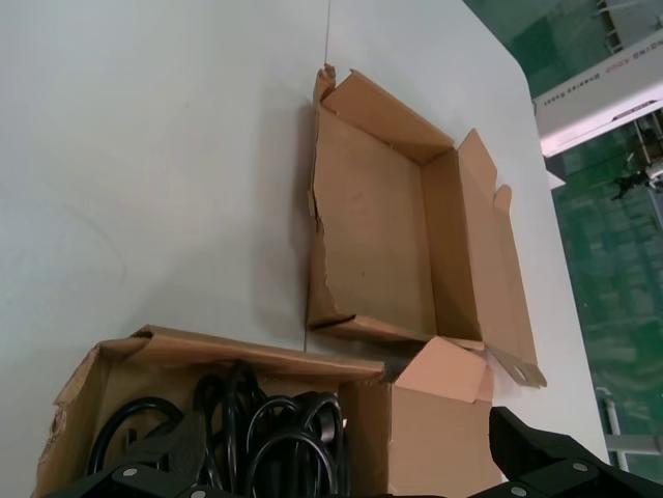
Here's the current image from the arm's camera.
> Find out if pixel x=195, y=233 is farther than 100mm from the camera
yes
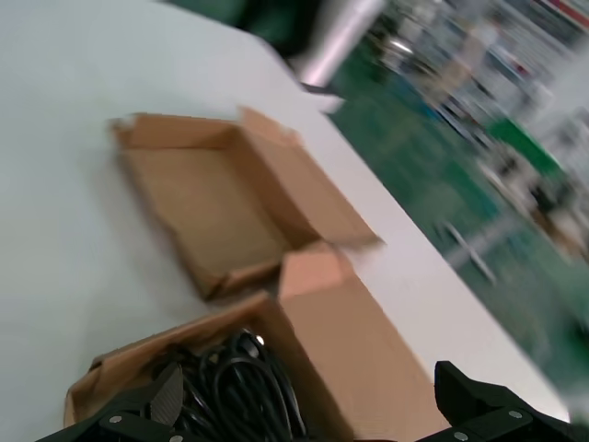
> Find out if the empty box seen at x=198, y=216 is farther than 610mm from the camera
no
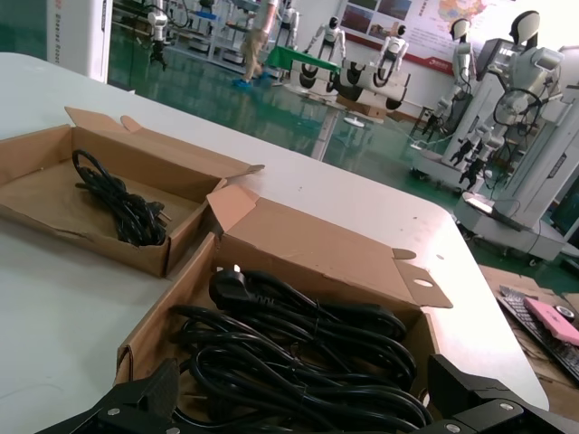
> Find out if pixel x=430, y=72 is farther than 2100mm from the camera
yes
